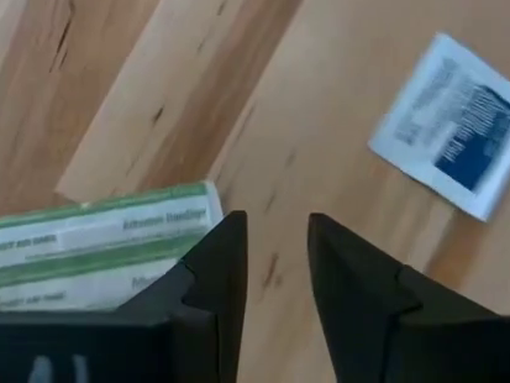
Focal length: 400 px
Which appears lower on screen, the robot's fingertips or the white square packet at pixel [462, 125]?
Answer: The robot's fingertips.
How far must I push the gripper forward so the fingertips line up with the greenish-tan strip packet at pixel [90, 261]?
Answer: 25 millimetres.
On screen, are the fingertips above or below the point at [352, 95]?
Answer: Below.
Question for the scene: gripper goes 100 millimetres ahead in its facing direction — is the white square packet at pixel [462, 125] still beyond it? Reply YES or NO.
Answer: NO.
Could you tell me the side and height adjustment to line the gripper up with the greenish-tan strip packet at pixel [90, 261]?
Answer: 66 millimetres left; 25 millimetres down.
